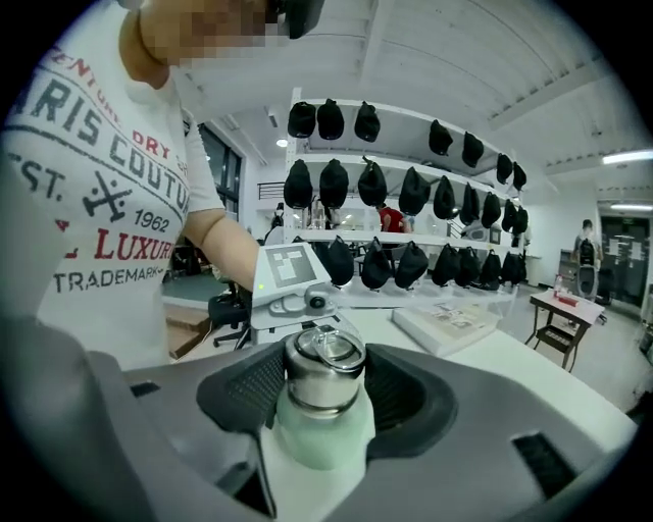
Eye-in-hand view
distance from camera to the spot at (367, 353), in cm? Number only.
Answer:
10.1
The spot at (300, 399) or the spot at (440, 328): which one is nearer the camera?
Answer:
spot at (300, 399)
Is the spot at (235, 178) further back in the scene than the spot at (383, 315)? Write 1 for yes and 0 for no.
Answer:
1
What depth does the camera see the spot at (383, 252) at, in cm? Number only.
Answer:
74.9
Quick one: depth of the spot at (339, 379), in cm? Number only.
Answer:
9.2
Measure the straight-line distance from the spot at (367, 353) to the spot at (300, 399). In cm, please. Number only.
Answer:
6.4
